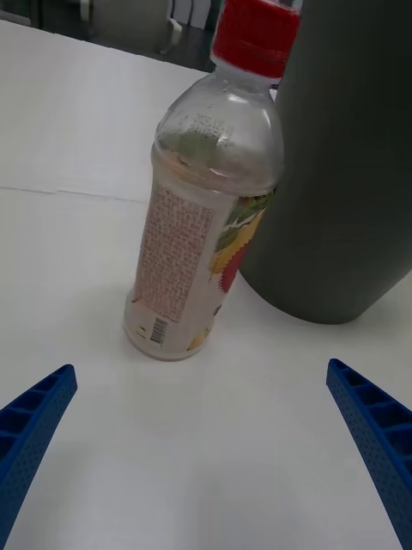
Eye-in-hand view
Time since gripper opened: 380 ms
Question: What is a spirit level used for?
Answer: A spirit level is used to check whether a surface is perfectly horizontal or vertical.

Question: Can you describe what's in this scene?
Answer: A clear plastic bottle with a red cap and a printed label stands on a white surface. A dark gray rounded object is beside it on the right. Two blue gripper fingers reach in from the lower left and right edges.

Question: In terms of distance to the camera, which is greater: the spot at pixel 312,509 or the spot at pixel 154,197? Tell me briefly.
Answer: The spot at pixel 312,509 is the more distant one.

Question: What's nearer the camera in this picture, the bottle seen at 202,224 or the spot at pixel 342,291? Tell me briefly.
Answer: It looks like the bottle seen at 202,224 is nearer.

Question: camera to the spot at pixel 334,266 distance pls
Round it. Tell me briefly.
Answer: The depth is 27 centimetres.

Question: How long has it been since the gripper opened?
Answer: It has been 380 ms since the gripper opened.

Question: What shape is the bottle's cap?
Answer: A short cylinder

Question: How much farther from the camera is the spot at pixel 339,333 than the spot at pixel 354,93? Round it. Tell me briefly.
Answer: I'd say 12 centimetres.

